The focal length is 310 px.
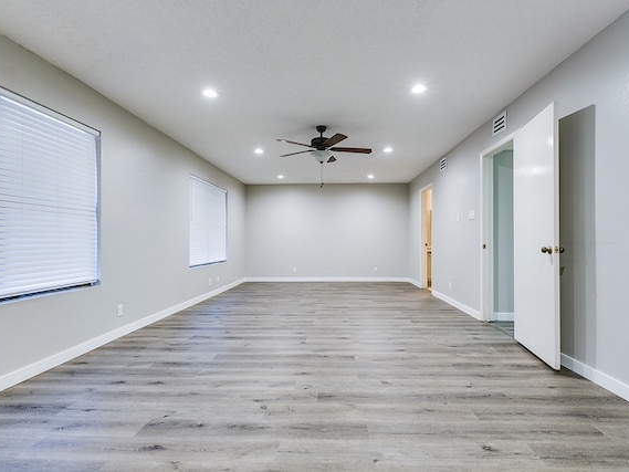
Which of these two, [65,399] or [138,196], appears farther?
[138,196]

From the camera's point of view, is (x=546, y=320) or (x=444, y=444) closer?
(x=444, y=444)

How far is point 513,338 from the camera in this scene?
3.23 meters

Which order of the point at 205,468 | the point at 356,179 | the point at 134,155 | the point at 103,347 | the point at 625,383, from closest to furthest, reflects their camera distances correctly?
1. the point at 205,468
2. the point at 625,383
3. the point at 103,347
4. the point at 134,155
5. the point at 356,179

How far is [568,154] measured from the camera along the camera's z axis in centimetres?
250

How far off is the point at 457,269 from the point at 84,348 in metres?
4.81

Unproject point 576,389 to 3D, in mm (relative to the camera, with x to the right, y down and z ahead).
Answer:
(1819, 1065, 2123)

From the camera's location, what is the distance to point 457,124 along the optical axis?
394 centimetres

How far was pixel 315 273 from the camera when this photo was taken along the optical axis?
322 inches

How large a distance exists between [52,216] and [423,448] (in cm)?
326

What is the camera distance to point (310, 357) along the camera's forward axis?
2804 millimetres

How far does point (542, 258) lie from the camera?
258cm

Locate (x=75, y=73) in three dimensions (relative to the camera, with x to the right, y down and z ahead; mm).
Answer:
(-2096, -1430, 2825)

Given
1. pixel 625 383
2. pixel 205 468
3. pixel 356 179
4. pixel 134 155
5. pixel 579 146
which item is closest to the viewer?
pixel 205 468

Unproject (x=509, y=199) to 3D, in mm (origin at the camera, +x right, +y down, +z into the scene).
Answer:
(2497, -469, 3948)

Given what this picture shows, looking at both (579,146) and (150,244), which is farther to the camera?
(150,244)

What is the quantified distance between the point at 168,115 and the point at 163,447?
3.39m

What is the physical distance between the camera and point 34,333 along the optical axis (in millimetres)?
2510

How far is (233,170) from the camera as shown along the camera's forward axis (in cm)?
666

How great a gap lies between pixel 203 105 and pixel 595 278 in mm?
3853

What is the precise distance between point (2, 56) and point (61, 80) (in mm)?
468

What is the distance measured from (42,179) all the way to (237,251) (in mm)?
5063

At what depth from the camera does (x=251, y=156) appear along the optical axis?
5.48 m
